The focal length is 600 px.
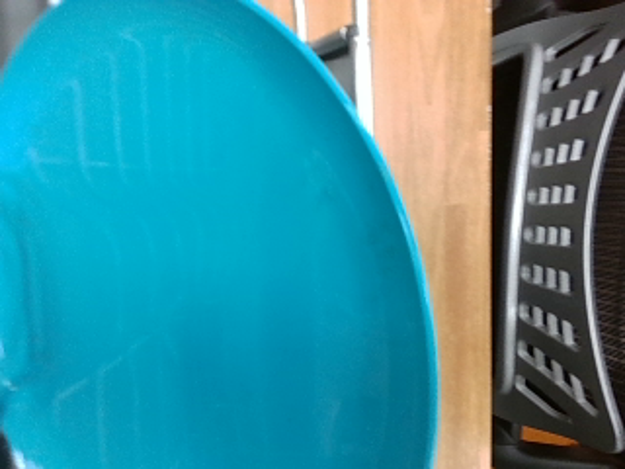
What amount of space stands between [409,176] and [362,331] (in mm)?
230

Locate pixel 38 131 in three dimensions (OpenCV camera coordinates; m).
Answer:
(-0.088, -0.031, 0.187)

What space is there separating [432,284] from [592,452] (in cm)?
48.5

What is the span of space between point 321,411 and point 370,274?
0.04 m

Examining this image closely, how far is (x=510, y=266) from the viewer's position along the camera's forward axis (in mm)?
583

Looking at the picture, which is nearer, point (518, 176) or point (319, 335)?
point (319, 335)

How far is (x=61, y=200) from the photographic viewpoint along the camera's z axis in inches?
7.43

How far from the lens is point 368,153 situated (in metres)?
0.12

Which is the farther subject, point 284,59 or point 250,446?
point 250,446

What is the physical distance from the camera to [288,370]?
0.486 ft

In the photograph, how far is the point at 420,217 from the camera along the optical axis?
1.168 ft

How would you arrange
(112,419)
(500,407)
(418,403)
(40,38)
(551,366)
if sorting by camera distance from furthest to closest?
1. (500,407)
2. (551,366)
3. (112,419)
4. (40,38)
5. (418,403)

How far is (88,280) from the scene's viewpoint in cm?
18.7

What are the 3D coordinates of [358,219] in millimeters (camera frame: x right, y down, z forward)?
(8, -3, 126)

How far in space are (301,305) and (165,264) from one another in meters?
0.05

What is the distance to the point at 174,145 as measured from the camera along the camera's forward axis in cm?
15.9

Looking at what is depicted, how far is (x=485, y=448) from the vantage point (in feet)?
1.30

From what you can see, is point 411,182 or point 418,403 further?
point 411,182

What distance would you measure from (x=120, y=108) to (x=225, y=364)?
0.08m

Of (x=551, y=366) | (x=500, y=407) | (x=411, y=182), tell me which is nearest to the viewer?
(x=411, y=182)

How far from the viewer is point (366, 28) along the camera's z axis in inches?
7.42

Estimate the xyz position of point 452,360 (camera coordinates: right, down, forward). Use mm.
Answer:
(81, 80, 376)

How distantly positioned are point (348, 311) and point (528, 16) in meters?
0.63
